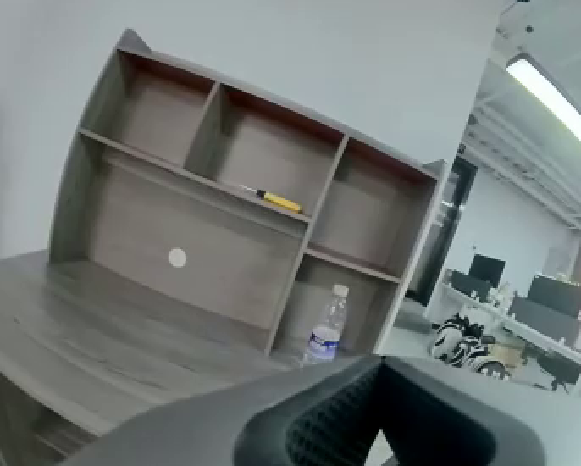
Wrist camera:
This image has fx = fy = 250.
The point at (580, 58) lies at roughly 89.3 cm from the camera.
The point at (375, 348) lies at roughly 58.3 cm from the camera.
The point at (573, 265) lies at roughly 280.1 cm from the camera.
